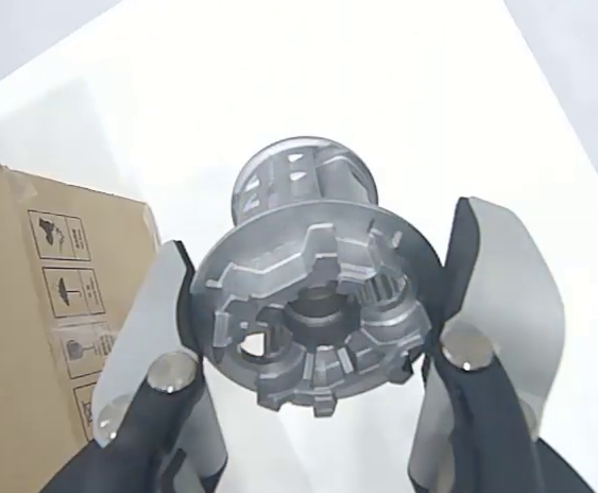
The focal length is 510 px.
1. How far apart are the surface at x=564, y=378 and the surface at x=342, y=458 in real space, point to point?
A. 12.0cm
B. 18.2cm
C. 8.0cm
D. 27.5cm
B. 18.2cm
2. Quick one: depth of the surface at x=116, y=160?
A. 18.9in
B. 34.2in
A. 18.9in
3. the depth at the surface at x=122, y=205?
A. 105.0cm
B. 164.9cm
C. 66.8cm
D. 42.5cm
D. 42.5cm
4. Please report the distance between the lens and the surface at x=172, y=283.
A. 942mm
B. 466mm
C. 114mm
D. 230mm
C. 114mm
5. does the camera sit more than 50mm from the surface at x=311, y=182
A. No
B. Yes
B. Yes
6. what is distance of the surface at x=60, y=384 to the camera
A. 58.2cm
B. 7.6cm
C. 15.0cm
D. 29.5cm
D. 29.5cm
